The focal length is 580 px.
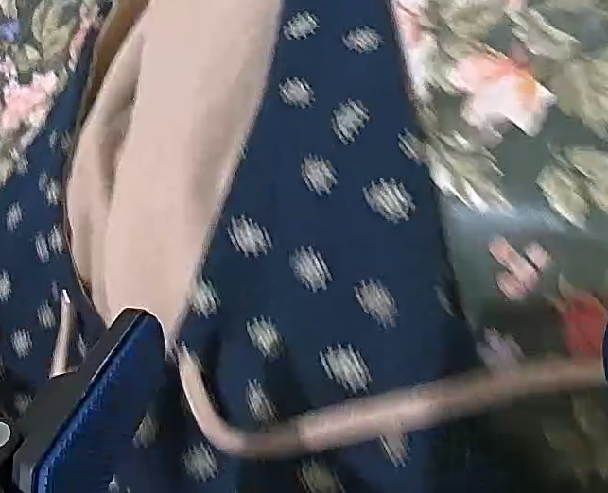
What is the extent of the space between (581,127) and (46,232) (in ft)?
0.728

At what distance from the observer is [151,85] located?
21.2cm

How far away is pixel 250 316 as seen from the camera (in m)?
0.174

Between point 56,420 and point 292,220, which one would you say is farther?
point 292,220

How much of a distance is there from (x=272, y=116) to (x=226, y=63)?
0.108 feet

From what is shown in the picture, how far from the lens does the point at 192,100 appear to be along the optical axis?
20.0 centimetres

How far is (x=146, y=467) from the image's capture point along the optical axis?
183 mm

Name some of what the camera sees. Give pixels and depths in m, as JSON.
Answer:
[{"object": "tan trimmed hem", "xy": [378, 406], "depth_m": 0.141}]

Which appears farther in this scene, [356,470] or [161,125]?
[161,125]

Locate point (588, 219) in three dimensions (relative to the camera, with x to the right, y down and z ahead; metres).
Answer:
(0.078, -0.006, 0.146)

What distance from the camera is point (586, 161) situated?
152 millimetres

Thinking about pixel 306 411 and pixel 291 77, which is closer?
pixel 306 411

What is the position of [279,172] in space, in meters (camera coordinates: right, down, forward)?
(-0.008, -0.022, 0.177)

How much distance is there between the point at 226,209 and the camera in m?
0.182

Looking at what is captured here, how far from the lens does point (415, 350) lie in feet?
0.475

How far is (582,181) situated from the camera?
150 mm

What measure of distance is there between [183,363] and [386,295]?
0.231 ft

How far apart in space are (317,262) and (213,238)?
3.7 centimetres
